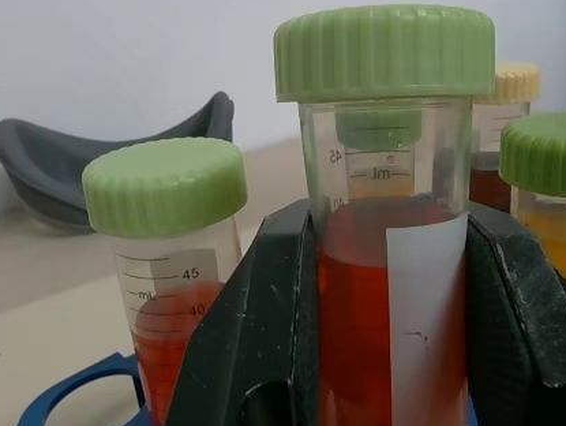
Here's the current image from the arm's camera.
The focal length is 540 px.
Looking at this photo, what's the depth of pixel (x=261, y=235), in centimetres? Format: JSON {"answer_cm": 8.2}
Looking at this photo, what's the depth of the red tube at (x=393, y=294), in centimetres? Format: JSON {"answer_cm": 7.3}
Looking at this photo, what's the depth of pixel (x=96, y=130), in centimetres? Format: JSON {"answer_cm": 49.6}
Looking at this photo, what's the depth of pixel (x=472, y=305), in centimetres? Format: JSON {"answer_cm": 7.6}
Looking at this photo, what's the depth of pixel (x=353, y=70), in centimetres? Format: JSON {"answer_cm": 6.4}
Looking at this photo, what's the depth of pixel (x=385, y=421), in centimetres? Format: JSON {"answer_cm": 8.0}
